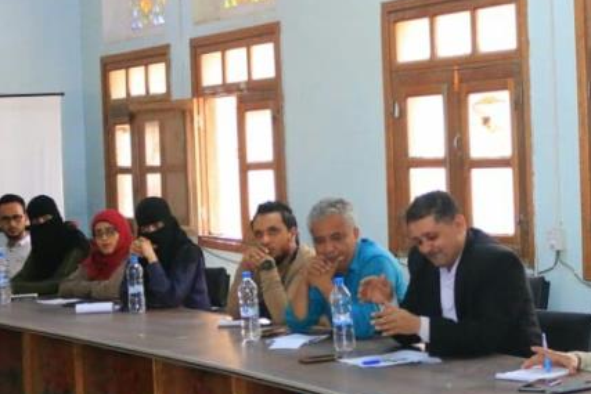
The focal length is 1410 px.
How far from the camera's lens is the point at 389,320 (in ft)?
13.7

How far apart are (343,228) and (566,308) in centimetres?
207

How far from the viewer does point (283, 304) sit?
5339 mm

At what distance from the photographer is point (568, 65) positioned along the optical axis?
6.44 meters

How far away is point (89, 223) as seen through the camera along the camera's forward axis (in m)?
11.8

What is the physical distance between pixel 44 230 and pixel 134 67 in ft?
13.0

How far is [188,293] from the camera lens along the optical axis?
20.7ft

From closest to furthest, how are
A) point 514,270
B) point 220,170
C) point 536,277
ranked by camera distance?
point 514,270, point 536,277, point 220,170

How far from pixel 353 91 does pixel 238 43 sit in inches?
61.6

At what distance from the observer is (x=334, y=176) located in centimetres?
830

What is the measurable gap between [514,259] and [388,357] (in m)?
0.49

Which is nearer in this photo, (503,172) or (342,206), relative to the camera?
(342,206)

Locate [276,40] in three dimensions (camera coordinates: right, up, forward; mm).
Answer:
(-121, 987, 8906)

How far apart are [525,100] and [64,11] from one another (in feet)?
20.4

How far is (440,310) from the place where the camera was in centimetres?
452

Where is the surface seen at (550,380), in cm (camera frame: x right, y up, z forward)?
(68, -49, 373)

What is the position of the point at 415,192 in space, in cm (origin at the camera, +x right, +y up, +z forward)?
(66, 2, 769)

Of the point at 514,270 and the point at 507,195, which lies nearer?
the point at 514,270

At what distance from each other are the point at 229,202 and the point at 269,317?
417 centimetres

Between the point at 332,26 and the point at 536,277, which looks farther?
the point at 332,26

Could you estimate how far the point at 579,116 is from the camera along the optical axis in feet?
21.0

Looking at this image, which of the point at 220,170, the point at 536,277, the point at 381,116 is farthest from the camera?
the point at 220,170

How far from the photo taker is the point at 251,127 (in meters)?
9.37
